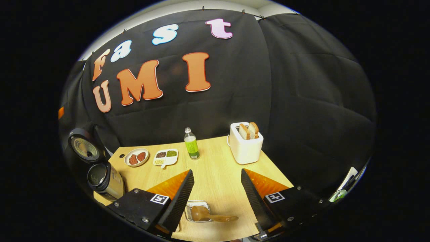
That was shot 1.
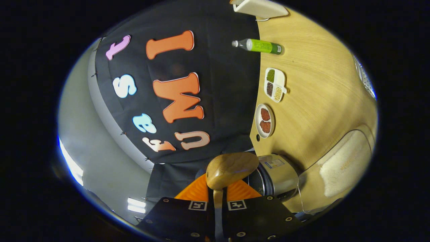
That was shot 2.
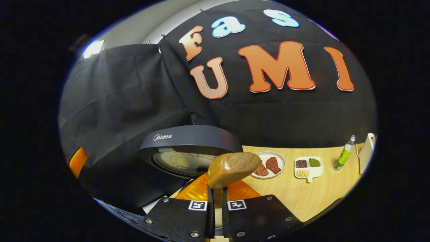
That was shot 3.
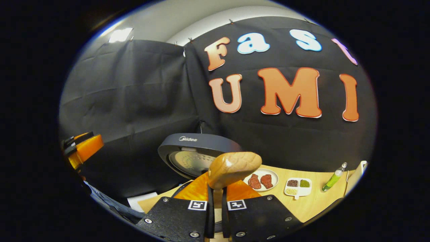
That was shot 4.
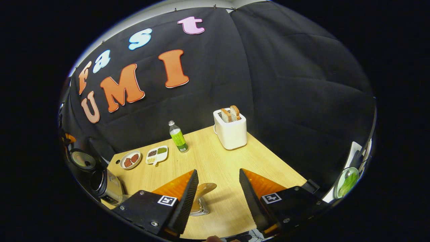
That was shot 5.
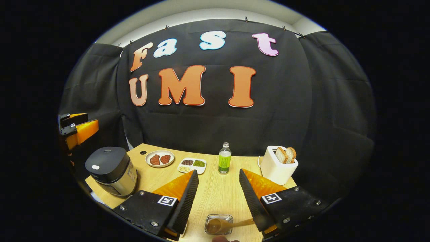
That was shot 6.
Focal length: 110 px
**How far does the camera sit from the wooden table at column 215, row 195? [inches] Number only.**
14.6

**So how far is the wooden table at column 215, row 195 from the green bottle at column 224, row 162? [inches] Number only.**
7.4

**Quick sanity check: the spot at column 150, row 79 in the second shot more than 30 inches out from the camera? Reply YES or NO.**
NO

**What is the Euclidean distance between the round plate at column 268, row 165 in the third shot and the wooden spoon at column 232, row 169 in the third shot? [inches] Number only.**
19.9

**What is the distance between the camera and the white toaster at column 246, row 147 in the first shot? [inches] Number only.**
17.2

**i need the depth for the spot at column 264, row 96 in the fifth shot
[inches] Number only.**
28.7

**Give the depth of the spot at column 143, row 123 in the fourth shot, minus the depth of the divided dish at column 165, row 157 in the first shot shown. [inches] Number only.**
6.9

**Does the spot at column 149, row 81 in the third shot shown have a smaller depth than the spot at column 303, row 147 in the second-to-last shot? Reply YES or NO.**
NO

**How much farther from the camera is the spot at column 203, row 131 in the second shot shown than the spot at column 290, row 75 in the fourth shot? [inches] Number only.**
17.6

